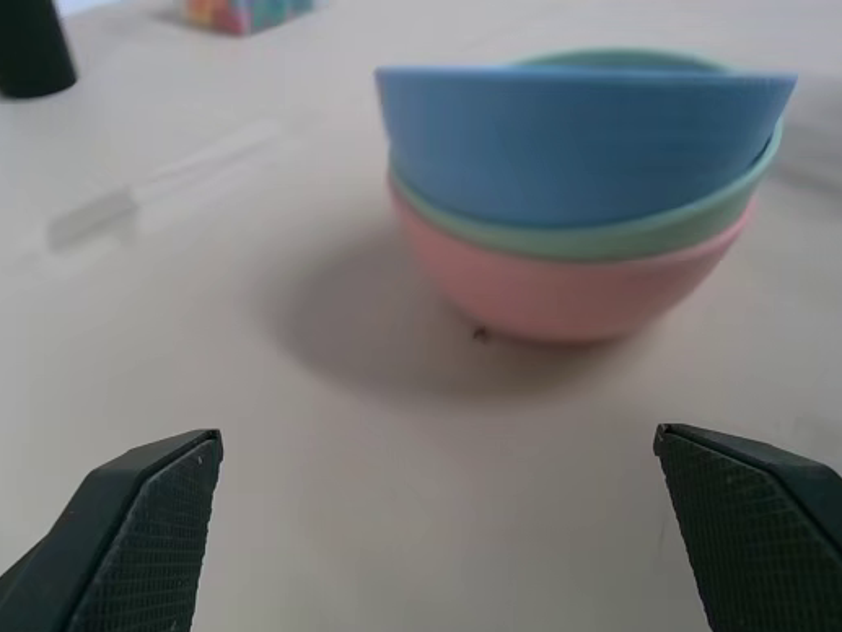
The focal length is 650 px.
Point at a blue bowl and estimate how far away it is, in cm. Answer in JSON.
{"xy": [535, 147], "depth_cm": 18.1}
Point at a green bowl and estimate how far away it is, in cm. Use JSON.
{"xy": [683, 227], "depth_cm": 19.6}
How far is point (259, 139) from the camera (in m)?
0.43
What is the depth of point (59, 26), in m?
0.52
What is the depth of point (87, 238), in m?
0.36
